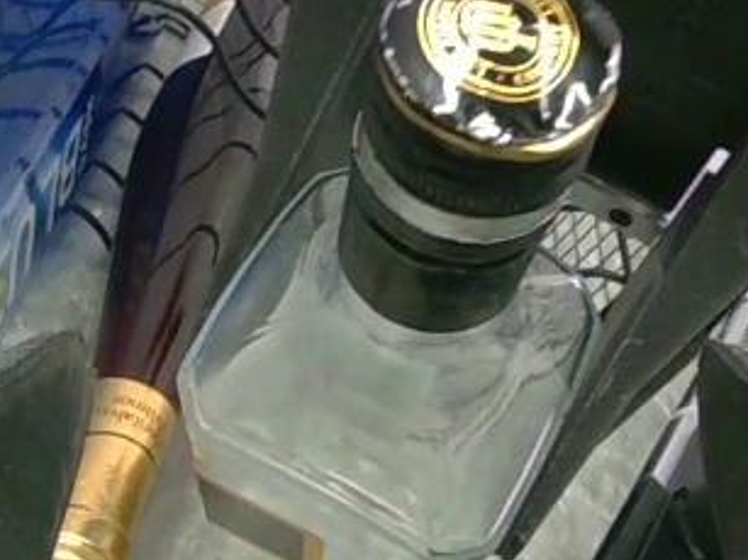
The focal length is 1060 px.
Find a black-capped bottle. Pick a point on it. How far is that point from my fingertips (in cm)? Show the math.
Where the fingertips would meet: at (390, 361), depth ≈ 14.9 cm
Black-capped bottle: at (476, 327), depth ≈ 16.0 cm
Forward = object depth − fingertip depth = 16.0 − 14.9 = 1.1 cm
Right of the fingertips ≈ 1.3 cm
Down from the fingertips ≈ -0.4 cm
Distance = √(forward² + right² + down²) = √(1.1² + 1.3² + (-0.4)²) = 1.7 cm
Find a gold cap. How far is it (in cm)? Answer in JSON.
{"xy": [130, 424], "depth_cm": 30.7}
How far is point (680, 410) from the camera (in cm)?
61.6
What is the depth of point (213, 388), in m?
0.190
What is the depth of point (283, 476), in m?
0.186
